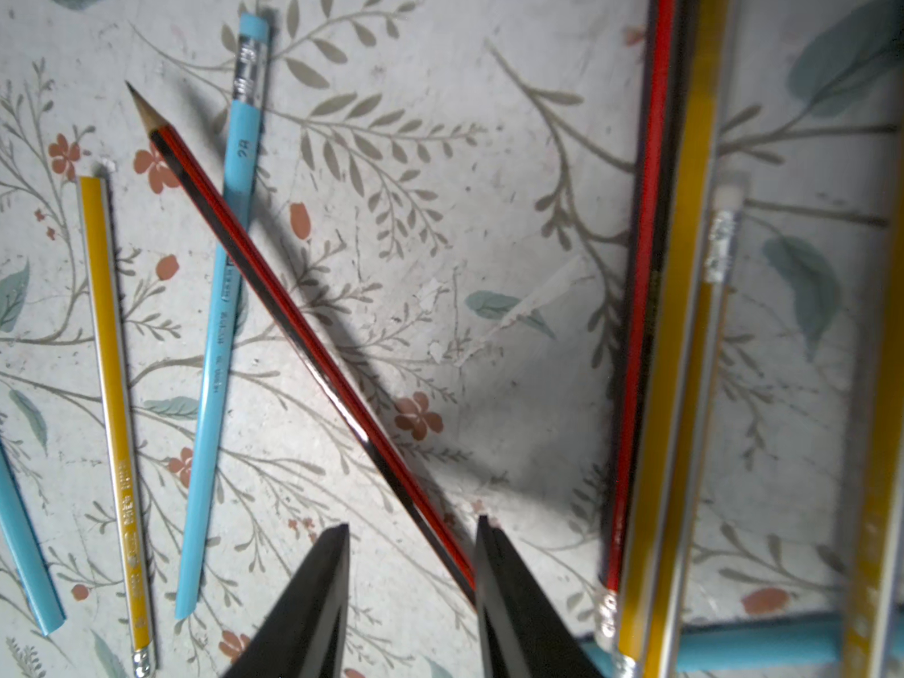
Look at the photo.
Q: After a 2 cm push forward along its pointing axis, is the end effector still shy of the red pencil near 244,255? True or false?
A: true
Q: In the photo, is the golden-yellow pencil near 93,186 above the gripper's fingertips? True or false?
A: true
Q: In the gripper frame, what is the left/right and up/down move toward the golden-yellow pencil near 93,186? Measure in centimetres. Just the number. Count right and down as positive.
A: (-10.0, -7.2)
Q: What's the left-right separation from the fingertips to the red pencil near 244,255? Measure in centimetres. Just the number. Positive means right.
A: -4.8
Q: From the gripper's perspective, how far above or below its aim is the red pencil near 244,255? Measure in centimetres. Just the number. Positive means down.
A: -5.8
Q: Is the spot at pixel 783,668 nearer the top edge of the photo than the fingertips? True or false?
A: false
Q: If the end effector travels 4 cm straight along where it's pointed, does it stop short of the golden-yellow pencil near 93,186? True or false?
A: true
